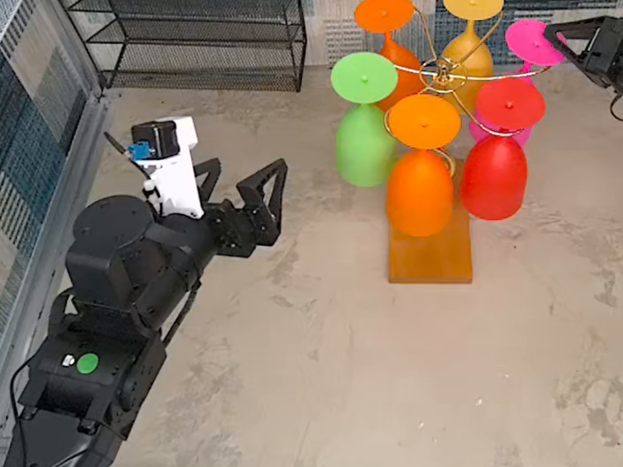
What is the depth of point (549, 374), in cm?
88.5
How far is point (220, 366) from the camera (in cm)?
89.1
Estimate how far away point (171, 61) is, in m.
1.248
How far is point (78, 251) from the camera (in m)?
0.489
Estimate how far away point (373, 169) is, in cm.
82.4
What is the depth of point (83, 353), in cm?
50.0
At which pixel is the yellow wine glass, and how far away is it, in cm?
(470, 65), 89.9 cm
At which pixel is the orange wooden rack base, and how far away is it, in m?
(446, 258), 0.970 m
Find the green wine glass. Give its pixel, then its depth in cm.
(363, 80), 75.2 cm
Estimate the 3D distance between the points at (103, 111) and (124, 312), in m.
0.798
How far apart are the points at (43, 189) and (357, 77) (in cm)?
65.0
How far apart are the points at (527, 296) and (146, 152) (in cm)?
59.4
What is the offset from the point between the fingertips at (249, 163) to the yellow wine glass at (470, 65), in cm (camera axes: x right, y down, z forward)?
25.5, -12.3, 19.9
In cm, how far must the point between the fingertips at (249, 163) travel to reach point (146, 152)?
14.1
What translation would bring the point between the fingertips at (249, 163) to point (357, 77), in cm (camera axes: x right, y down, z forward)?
11.1, -9.4, 5.4
